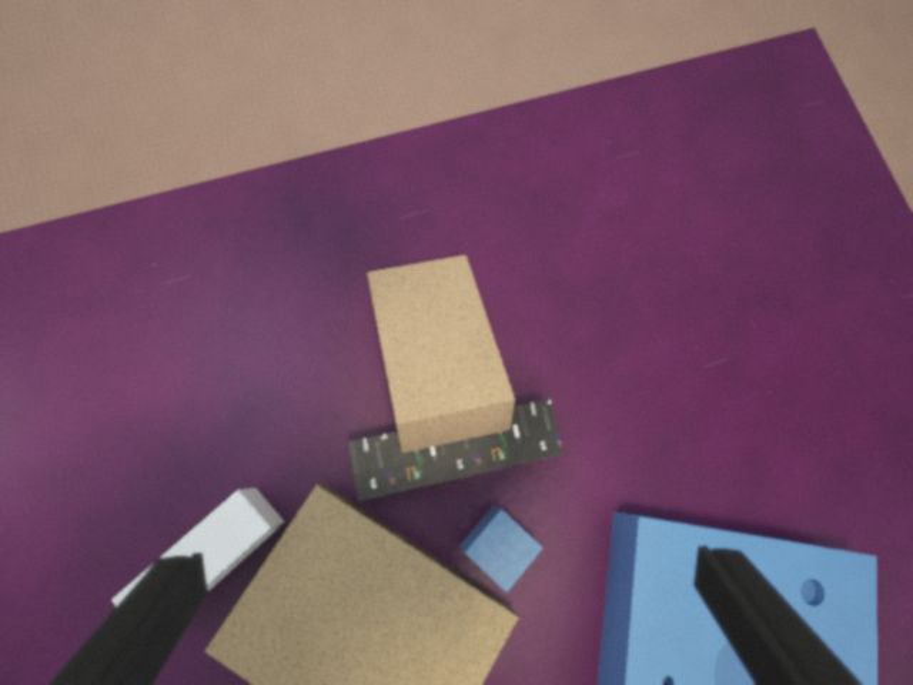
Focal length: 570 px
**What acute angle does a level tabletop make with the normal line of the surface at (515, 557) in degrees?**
90 deg

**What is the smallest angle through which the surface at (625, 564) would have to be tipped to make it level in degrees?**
90 deg

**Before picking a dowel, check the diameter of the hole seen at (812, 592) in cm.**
1.5 centimeters

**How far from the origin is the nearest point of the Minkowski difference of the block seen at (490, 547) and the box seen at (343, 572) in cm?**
0.8 centimeters

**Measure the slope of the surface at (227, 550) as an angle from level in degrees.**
0 deg

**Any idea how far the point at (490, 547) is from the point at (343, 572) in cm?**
8.8 centimeters

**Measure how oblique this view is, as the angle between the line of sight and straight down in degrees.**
14 deg

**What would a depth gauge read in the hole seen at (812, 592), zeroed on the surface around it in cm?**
0.8 centimeters

